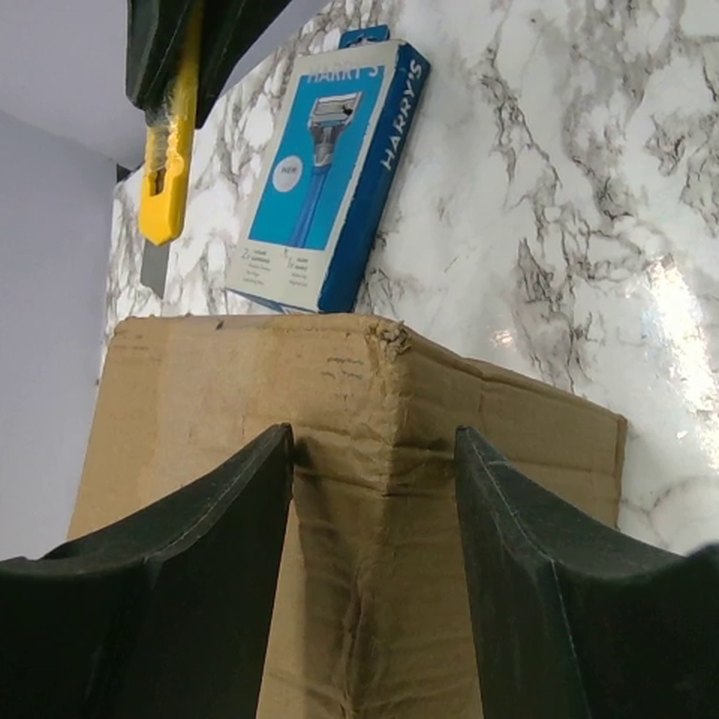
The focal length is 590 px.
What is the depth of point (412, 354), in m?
0.142
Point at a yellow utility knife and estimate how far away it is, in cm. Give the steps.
Position in the image: (170, 143)
Edges: (154, 120), (193, 124)
Size in pixels = sqrt((193 - 154)**2 + (124 - 120)**2) = 39 px
Actual size ~ 1.5 cm
Distance = focal length * actual size / size in pixels = 590 * 1.5 / 39 = 22.7 cm
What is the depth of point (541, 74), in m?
0.347
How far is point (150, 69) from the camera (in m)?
0.201
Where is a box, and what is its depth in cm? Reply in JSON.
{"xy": [345, 119], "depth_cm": 41.2}
